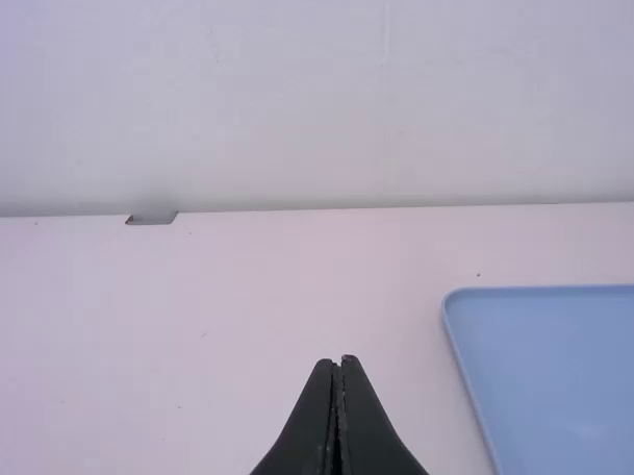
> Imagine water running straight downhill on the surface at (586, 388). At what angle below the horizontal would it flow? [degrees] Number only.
1
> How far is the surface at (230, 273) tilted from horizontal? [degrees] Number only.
0
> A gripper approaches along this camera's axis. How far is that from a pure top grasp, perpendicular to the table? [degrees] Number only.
58
